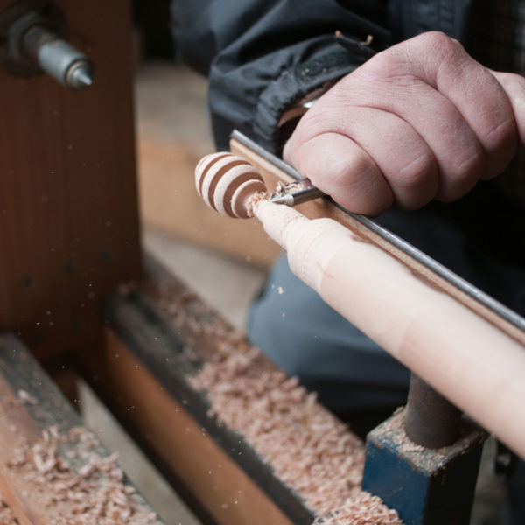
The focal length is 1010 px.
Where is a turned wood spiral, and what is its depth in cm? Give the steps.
Pixel: (227, 183)
Edges: (199, 161), (248, 199)
Size in the image = √((248 - 199)² + (199 - 161)²) = 62 px
Actual size ≈ 3.8 cm
Distance = focal length · actual size / size in the image = 1010 · 3.8 / 62 = 61.9 cm
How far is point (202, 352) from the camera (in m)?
0.898
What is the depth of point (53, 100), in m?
0.844
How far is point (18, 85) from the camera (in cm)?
82.1
